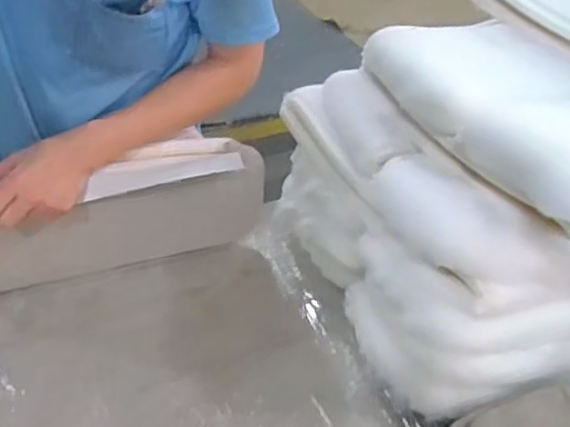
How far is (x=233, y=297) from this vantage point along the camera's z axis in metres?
1.03

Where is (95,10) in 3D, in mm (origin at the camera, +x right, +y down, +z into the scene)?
(-226, -244, 826)

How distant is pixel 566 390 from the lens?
0.83 meters

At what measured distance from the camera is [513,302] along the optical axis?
0.80 metres

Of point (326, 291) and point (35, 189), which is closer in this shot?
point (35, 189)

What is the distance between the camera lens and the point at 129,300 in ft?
3.38

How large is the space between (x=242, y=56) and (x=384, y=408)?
51.1 cm

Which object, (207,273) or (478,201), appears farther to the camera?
(207,273)

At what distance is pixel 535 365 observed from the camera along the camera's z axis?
2.742ft

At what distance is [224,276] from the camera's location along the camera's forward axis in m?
1.07

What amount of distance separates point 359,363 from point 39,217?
45.0 centimetres

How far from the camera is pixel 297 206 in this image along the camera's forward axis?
1.01 metres

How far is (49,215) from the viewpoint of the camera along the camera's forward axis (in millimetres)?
864

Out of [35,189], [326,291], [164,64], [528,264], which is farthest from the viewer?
[326,291]

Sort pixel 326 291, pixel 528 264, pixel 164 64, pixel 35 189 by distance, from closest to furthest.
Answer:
pixel 528 264 → pixel 35 189 → pixel 164 64 → pixel 326 291

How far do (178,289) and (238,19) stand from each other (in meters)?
0.41

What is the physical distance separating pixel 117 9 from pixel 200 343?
1.492 feet

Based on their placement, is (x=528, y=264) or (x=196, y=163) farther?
(x=196, y=163)

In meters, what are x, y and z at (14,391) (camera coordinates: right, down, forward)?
(-0.337, 0.222, 0.891)

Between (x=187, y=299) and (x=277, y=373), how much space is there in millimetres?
202

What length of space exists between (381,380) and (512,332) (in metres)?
0.18

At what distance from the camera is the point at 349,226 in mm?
927

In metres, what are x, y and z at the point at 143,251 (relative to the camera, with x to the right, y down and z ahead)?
(-0.205, 0.054, 1.013)
